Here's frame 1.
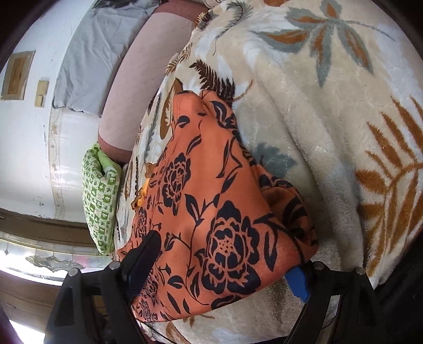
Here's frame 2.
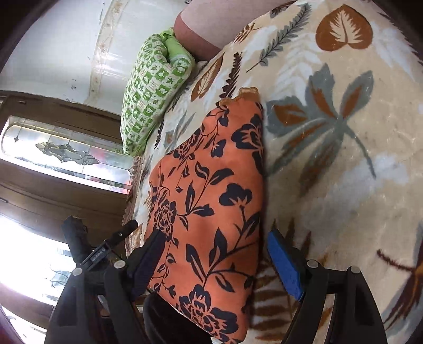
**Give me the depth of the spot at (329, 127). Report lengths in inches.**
4.8 inches

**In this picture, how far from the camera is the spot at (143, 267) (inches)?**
2.9 inches

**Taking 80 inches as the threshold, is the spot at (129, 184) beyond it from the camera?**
No

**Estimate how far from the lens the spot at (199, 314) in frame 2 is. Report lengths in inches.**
5.2 inches

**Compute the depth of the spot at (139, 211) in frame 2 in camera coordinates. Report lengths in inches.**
20.9 inches

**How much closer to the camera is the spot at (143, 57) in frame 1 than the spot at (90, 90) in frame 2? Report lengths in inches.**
14.4 inches

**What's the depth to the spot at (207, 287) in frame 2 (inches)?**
5.3 inches

